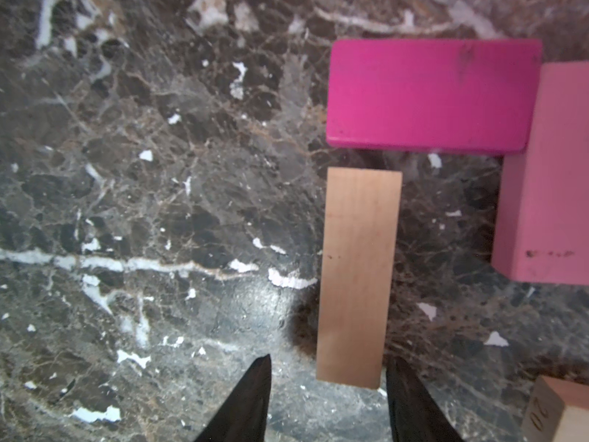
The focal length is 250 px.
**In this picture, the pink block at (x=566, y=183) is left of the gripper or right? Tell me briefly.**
Confirmed: right.

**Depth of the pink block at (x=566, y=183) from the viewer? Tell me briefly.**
2.9 in.

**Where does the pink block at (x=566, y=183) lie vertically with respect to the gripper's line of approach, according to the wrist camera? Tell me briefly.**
Just 2.6 in up.

